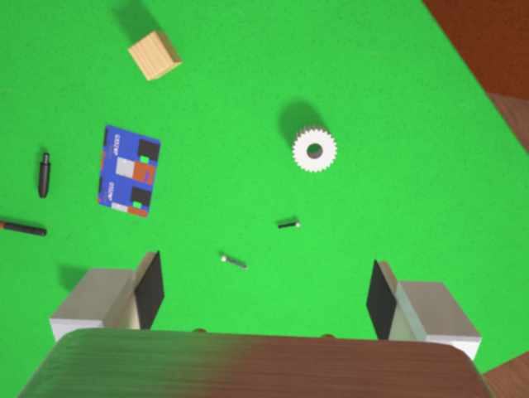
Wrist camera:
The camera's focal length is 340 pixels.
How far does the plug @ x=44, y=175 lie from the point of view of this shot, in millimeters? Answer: 338 millimeters
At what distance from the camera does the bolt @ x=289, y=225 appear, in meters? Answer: 0.348 meters
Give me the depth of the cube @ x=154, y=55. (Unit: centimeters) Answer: 27.1 centimeters
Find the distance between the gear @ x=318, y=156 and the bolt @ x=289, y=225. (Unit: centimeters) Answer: 8.0 centimeters
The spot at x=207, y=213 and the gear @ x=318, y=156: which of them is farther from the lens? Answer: the spot at x=207, y=213
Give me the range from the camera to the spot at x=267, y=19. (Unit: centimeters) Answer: 28.0 centimeters
